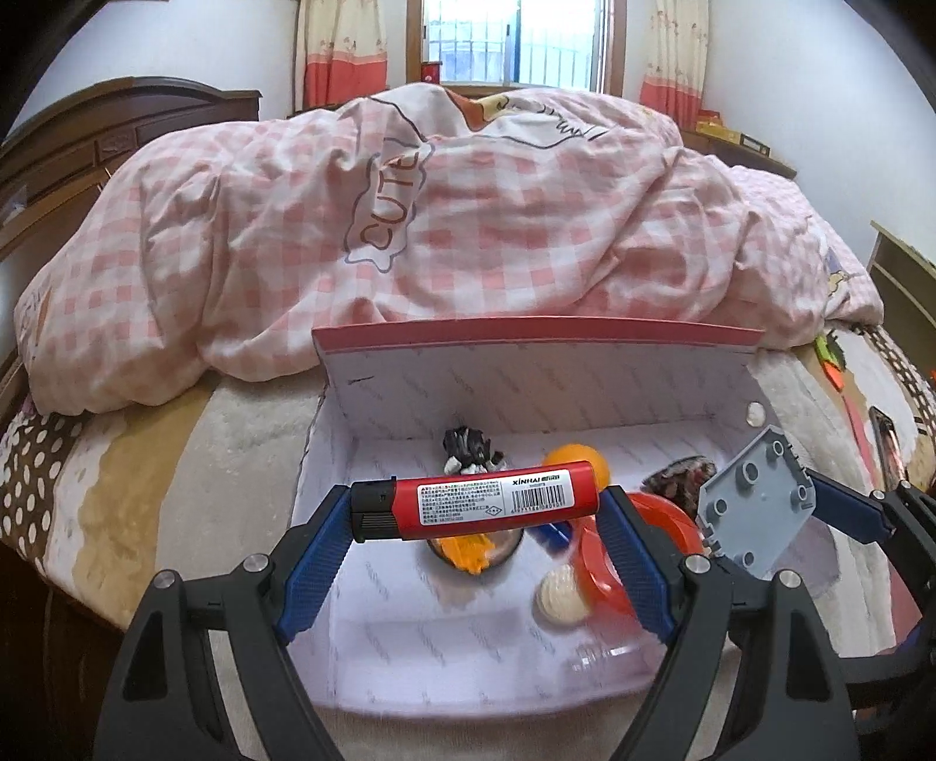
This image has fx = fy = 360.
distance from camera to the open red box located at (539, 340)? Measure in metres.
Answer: The camera is 0.179 metres from the open red box located at (539, 340).
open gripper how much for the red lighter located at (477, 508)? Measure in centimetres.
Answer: Roughly 1.8 centimetres.
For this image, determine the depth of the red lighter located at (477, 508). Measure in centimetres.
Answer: Depth: 10.8 centimetres.
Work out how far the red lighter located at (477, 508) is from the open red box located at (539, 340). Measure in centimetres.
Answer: 10.0 centimetres
